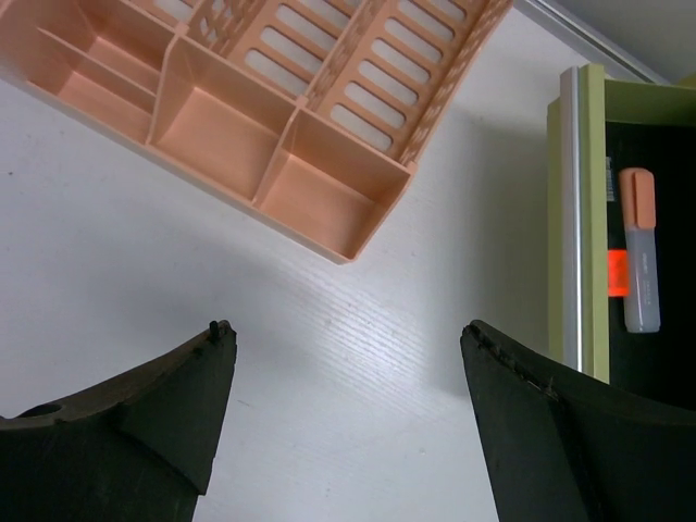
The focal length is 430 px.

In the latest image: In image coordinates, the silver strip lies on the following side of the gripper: right.
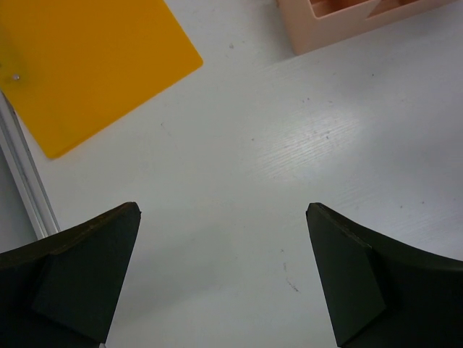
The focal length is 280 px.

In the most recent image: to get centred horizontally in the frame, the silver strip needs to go right.
